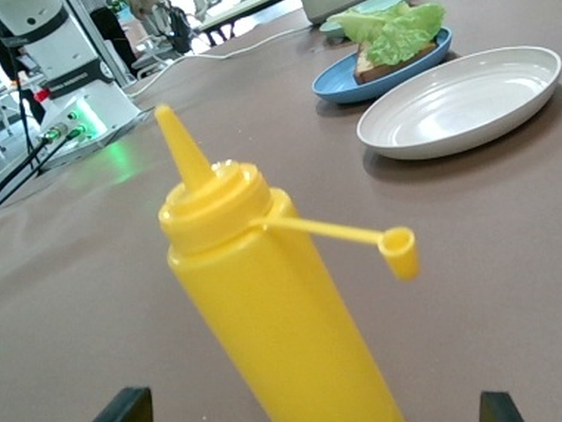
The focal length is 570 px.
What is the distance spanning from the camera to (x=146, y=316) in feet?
1.57

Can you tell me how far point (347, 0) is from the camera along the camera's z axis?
128.7cm

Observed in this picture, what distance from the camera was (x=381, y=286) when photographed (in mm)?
365

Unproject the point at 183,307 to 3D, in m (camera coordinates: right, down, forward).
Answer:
(-0.075, 0.075, 0.463)

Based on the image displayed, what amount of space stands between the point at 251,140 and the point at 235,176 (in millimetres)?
579

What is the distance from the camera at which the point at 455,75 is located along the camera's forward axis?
58.7 centimetres

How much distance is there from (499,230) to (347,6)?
105.7 cm

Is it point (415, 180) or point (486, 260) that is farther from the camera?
point (415, 180)

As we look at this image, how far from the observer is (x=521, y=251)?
0.33 m

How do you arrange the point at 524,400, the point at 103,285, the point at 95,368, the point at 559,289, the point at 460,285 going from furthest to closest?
the point at 103,285
the point at 95,368
the point at 460,285
the point at 559,289
the point at 524,400

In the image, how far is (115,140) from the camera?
3.881 feet

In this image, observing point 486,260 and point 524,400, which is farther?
point 486,260

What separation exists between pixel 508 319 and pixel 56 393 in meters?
0.33

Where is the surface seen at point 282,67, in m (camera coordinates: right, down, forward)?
(0.005, -0.278, 1.107)

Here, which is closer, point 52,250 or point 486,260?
point 486,260

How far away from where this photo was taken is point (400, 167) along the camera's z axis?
501mm

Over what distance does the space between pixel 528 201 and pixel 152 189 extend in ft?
1.72

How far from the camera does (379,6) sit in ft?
3.79

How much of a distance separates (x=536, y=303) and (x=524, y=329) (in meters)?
0.02

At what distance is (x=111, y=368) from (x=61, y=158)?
0.87 meters

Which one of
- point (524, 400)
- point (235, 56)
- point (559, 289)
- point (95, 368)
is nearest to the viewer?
point (524, 400)

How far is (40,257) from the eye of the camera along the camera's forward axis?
2.408 ft

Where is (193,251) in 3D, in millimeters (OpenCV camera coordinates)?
(-27, 13, 189)
